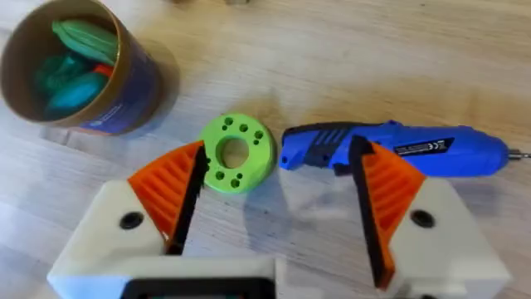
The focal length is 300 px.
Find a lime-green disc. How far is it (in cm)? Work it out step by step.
Pixel: (227, 179)
Edges: (234, 114), (243, 192)
Size in pixels = √((243 - 234)² + (192 - 114)²) = 79 px
Real size ≈ 9.2 cm
Depth = focal length · real size / size in pixels = 300 · 9.2 / 79 = 34.9 cm
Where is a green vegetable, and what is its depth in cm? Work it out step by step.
Pixel: (85, 37)
Edges: (79, 53), (91, 24)
Size in pixels = √((91 - 79)² + (53 - 24)²) = 31 px
Real size ≈ 3.7 cm
Depth = focal length · real size / size in pixels = 300 · 3.7 / 31 = 35.8 cm
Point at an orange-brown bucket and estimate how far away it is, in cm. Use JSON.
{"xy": [122, 107], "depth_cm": 33.3}
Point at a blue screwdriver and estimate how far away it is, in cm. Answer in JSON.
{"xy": [449, 150], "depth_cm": 27.3}
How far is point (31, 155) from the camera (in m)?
0.428
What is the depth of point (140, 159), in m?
0.392
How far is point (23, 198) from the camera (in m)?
0.409
